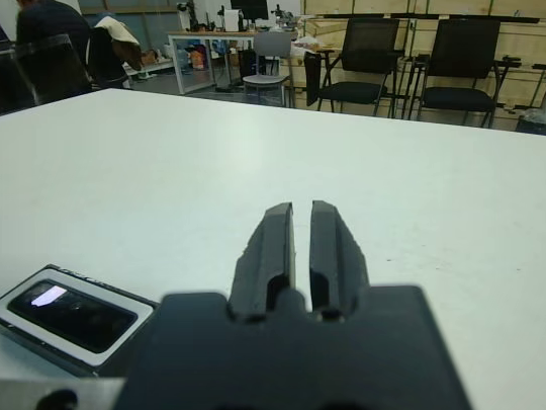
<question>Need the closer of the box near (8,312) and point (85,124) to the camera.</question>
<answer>The box near (8,312)</answer>
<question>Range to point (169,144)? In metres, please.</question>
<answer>0.505 m</answer>
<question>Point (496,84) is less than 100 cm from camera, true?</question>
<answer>No</answer>
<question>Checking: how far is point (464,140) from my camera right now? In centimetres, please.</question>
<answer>45.9 cm</answer>
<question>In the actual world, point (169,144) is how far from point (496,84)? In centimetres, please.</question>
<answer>254.3 cm</answer>
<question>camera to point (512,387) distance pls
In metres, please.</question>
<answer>0.149 m</answer>
